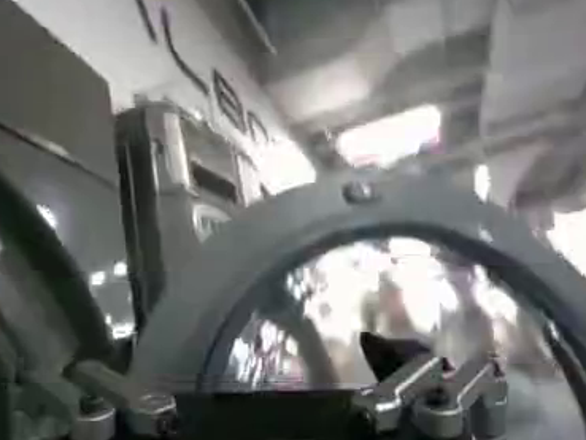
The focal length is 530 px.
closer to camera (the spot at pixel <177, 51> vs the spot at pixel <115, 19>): the spot at pixel <115, 19>
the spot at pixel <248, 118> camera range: 4.66 m
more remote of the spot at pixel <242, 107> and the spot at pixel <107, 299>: the spot at pixel <242, 107>
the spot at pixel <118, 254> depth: 0.53 m
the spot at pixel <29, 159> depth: 0.44 m
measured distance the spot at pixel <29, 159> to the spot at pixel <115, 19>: 2.41 m
